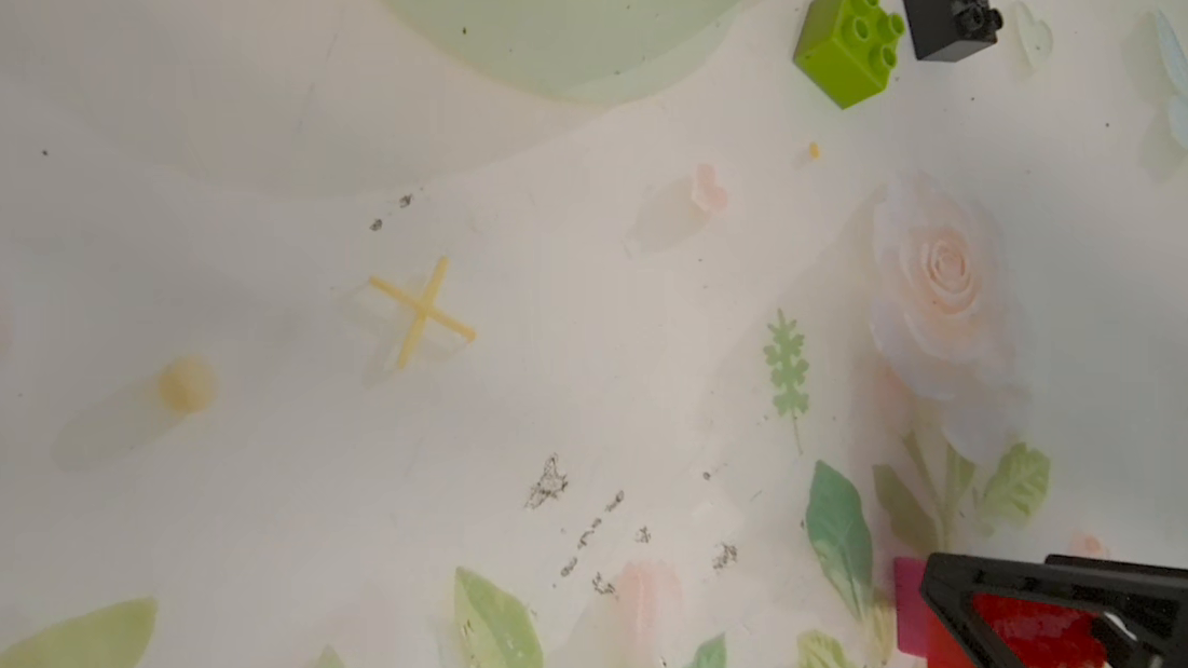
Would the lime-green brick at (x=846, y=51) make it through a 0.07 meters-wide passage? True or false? True
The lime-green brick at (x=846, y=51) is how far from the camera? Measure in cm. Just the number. 28.0
